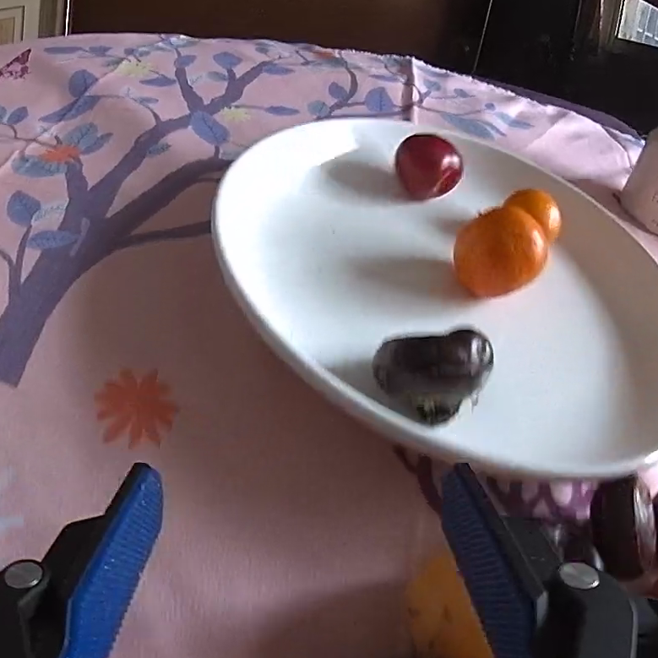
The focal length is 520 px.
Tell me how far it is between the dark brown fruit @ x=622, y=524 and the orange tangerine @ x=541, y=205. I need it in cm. 18.5
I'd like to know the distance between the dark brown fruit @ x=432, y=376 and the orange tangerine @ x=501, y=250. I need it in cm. 9.3
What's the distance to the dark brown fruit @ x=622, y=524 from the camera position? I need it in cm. 14.5
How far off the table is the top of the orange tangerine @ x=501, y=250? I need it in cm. 4.4
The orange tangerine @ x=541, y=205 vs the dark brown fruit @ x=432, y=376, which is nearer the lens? dark brown fruit
